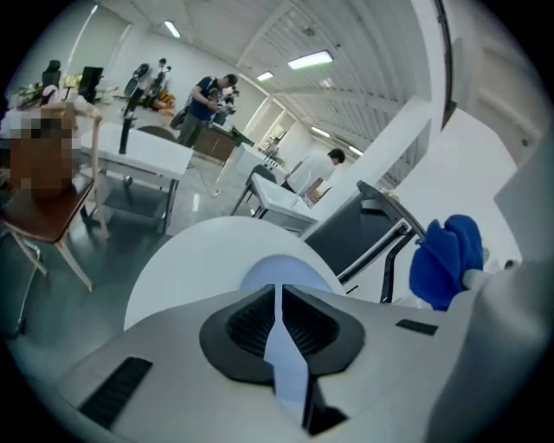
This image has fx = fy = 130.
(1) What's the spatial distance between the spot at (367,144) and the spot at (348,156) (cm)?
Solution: 113
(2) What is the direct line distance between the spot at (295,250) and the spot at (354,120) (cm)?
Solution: 401
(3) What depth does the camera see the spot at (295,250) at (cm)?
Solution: 37
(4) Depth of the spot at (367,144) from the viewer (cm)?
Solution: 298
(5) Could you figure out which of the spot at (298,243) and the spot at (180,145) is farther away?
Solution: spot at (180,145)
